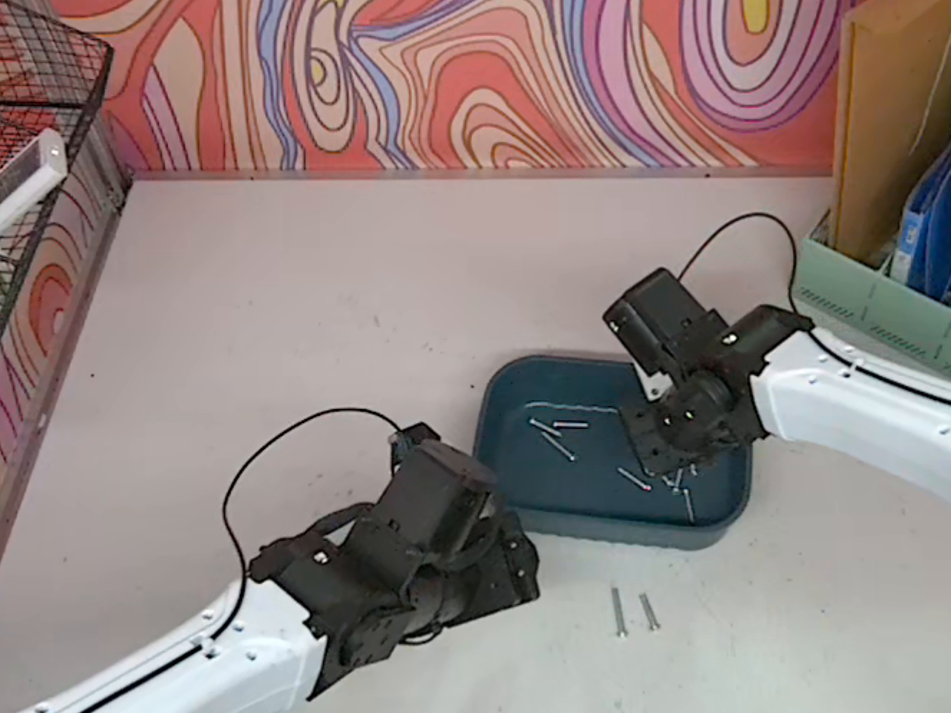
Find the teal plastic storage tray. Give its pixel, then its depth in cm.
(548, 436), 100.4 cm
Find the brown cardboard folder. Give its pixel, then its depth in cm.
(911, 66), 98.1 cm
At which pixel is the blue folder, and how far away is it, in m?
(937, 228), 1.008 m
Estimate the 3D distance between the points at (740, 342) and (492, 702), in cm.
38.4
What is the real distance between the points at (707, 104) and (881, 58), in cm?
32.1
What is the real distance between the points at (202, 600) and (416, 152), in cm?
75.5
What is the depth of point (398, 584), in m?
0.64
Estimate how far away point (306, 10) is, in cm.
110.1
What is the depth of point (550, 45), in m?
1.14
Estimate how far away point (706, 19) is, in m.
1.12
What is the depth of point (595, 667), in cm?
87.2
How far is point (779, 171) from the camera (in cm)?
125.0
